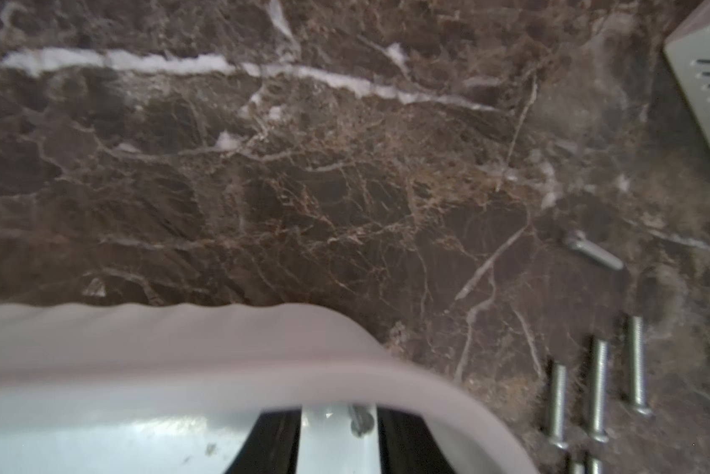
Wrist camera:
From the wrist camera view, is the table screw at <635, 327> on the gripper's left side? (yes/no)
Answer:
no
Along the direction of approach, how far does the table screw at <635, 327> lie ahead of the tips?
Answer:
about 0.040m
